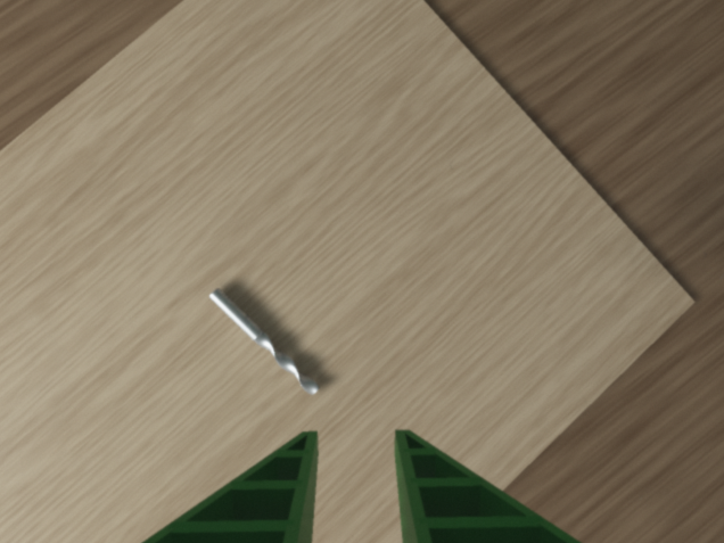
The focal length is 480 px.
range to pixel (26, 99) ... 20.8 centimeters
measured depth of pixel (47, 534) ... 19.9 centimeters
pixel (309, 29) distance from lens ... 21.4 centimeters
